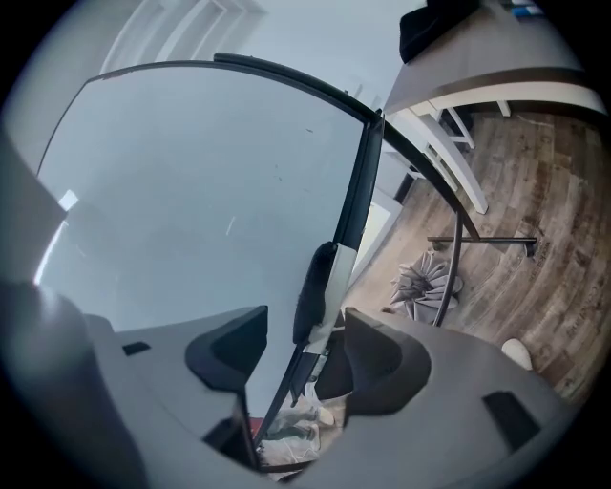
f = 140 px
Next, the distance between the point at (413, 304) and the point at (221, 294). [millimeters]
roughly 806 mm
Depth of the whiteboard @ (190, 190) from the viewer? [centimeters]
14.9 cm or so.
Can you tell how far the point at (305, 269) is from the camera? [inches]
Its depth is about 7.3 in.
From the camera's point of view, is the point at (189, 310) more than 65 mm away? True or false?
true
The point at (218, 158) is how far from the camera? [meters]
0.156 m, roughly.
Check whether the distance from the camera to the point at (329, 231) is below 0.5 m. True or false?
true
